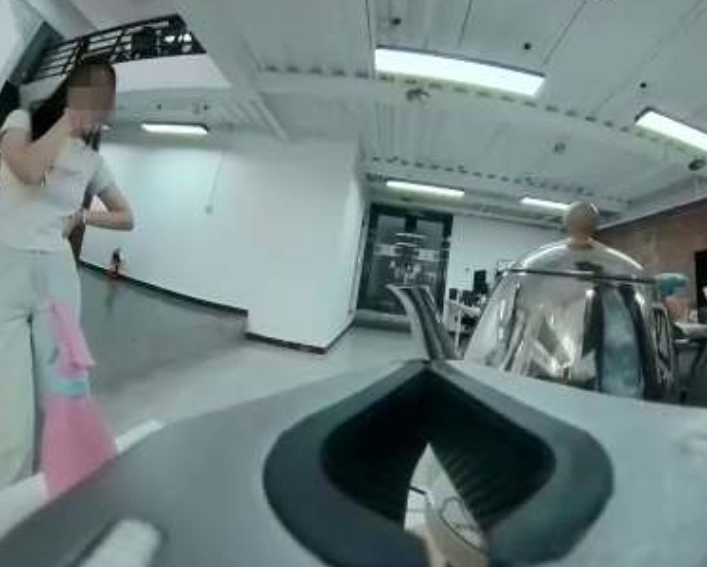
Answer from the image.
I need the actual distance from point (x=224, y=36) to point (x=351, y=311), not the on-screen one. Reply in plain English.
It comes to 4.33 m.

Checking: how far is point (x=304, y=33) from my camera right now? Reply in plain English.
Looks like 1.90 m.

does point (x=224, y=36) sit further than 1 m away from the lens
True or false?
True

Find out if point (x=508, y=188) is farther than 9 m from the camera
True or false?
False

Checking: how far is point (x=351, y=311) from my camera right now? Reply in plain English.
Around 5.22 m.

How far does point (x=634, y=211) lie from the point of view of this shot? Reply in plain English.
That's 3.25 m.

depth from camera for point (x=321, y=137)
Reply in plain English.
Looks like 3.72 m.

